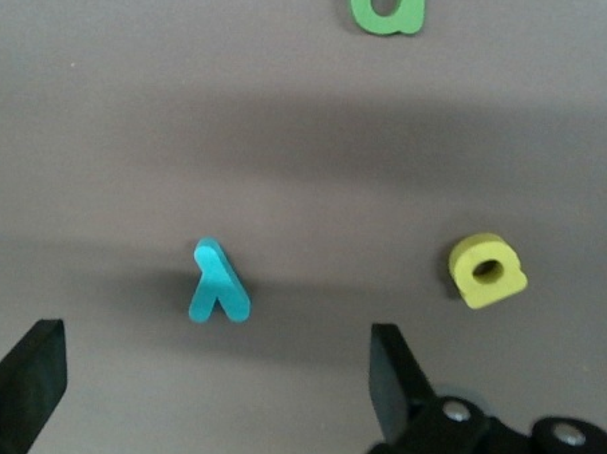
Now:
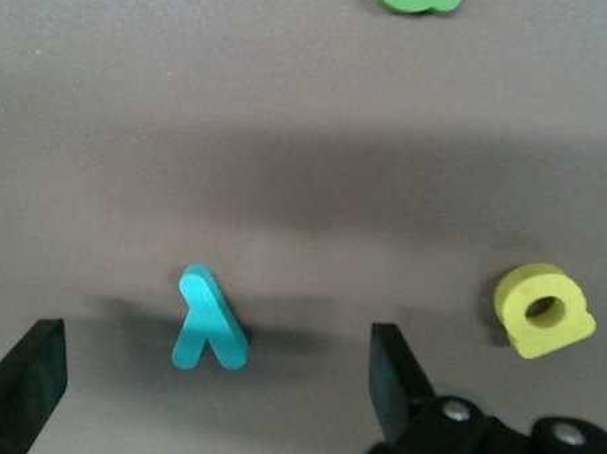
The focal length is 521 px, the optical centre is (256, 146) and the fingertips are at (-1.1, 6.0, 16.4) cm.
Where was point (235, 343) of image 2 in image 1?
[240, 300]
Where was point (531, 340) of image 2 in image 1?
[477, 294]
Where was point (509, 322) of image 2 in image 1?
[460, 280]
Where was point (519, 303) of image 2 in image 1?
[467, 265]
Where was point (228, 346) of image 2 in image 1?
[234, 302]
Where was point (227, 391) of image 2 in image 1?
[234, 333]
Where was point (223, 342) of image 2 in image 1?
[230, 299]
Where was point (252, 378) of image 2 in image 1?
[254, 326]
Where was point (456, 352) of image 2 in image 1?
[419, 307]
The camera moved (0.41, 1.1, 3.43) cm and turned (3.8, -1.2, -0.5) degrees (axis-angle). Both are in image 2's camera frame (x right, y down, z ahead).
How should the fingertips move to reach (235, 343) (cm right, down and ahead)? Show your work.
In image 1: (240, 300)
Lens distortion: small
With the camera's turn undone = (240, 300) rotated by (-3.8, 1.2, 0.5) degrees = (249, 338)
Disparity in x = 249 - 235 = 14 px
Pixels from centre = 249 - 256 = -7 px
Depth = (focal length * move right - pixels from centre * move ahead) / disparity = (521 * 0.41 - (-7) * 3.43) / 14 = (213.61 - (-24.01)) / 14 = 237.62 / 14 = 17.0 cm
Right of the camera = (x - centre x) * depth / focal length = (235 - 256) * 17.0 / 521 = -0.7 cm
Down from the camera = (y - centre y) * depth / focal length = (343 - 146) * 17.0 / 521 = 6.4 cm
From the fingertips = (right, down, depth) - fingertips = (-0.7, 6.4, 17.0) - (-1.1, 6.0, 16.4) = (0.4, 0.4, 0.6) cm
Would the fingertips close on that exact spot? maybe
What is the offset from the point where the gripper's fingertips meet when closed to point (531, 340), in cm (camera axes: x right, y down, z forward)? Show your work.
In image 1: (477, 294)
Lens distortion: small
With the camera's turn undone = (477, 294) rotated by (-3.8, 1.2, 0.5) degrees = (493, 336)
Disparity in x = 493 - 531 = -38 px
Pixels from centre = 493 - 256 = 237 px
Depth = (focal length * move right - pixels from centre * move ahead) / disparity = (521 * 0.41 - 237 * 3.43) / (-38) = (213.61 - 812.91) / (-38) = -599.3 / (-38) = 15.8 cm
Right of the camera = (x - centre x) * depth / focal length = (531 - 256) * 15.8 / 521 = 8.3 cm
Down from the camera = (y - centre y) * depth / focal length = (340 - 146) * 15.8 / 521 = 5.9 cm
From the fingertips = (right, down, depth) - fingertips = (8.3, 5.9, 15.8) - (-1.1, 6.0, 16.4) = (9.4, -0.1, -0.6) cm
Would the fingertips close on that exact spot? no
